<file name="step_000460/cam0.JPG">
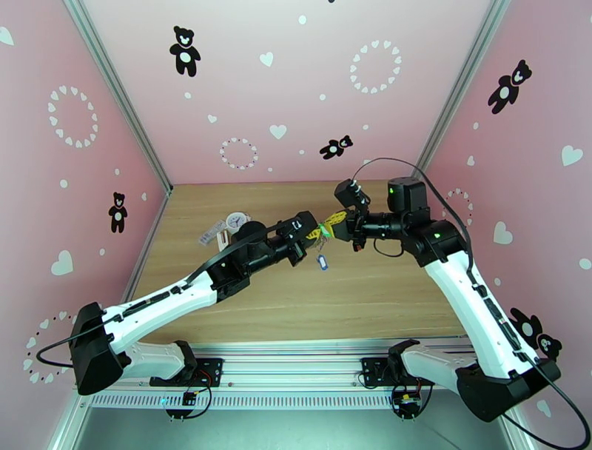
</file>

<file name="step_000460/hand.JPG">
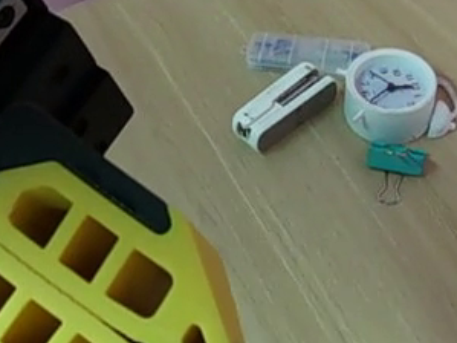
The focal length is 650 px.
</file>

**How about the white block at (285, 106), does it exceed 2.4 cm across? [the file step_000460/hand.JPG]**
Yes

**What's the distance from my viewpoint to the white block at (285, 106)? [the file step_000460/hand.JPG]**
59.2 cm

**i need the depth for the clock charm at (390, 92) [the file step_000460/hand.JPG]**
58.0 cm

